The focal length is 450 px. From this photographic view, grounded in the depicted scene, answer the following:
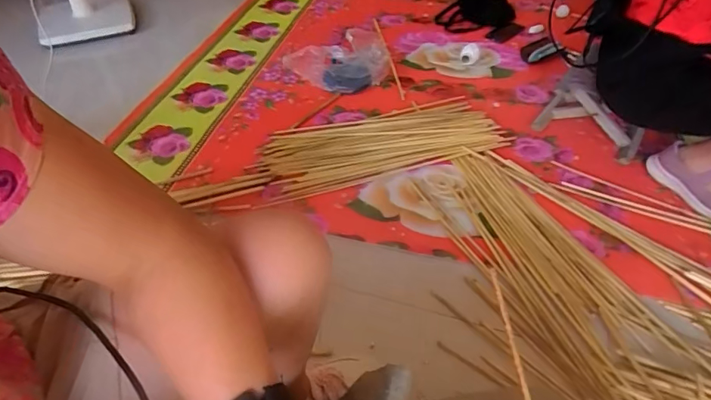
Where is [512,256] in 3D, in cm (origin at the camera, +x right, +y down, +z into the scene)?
(33.4, 12.0, 95.1)

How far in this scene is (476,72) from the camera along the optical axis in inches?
60.45

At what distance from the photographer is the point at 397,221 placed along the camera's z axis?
102.6 cm

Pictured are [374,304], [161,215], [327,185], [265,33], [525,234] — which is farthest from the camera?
[265,33]

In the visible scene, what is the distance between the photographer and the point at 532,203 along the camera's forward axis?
1.041m

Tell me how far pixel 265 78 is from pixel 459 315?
0.993 metres

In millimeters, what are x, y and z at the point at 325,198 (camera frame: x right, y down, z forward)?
(-72, -5, 1079)

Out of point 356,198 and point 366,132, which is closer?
point 356,198

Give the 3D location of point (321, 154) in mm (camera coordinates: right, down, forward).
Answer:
(-89, -116, 1156)

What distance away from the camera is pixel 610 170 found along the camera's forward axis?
112.4 cm

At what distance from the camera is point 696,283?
89.5cm

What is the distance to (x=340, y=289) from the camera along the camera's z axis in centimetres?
88.7

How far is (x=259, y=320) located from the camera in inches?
13.60

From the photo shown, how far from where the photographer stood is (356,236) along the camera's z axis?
1000 millimetres

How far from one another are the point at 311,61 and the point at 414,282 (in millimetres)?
807

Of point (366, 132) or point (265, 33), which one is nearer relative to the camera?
point (366, 132)

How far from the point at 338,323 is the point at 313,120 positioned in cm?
62.8

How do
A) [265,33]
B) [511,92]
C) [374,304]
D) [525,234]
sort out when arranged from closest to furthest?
[374,304] < [525,234] < [511,92] < [265,33]

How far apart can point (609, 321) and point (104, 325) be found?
844mm

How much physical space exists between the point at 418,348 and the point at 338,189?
43.6 centimetres

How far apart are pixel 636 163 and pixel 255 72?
3.836ft

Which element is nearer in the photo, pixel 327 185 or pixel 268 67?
pixel 327 185

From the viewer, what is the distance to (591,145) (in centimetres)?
124.1
